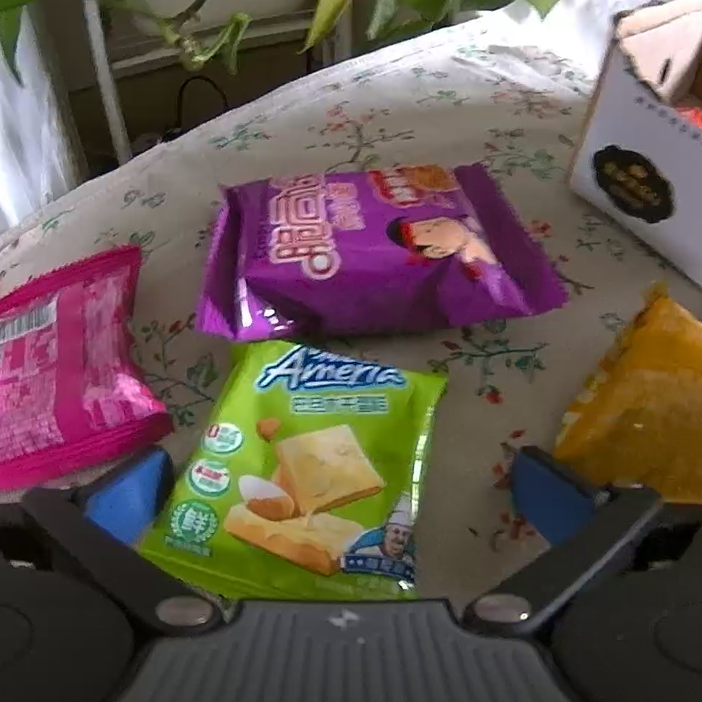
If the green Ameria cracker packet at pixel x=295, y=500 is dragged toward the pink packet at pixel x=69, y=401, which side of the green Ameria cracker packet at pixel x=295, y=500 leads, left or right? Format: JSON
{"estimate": "left"}
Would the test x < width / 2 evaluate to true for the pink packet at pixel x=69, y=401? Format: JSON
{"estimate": "yes"}
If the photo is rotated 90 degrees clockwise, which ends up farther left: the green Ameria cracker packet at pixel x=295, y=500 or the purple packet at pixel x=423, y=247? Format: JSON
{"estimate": "the green Ameria cracker packet"}
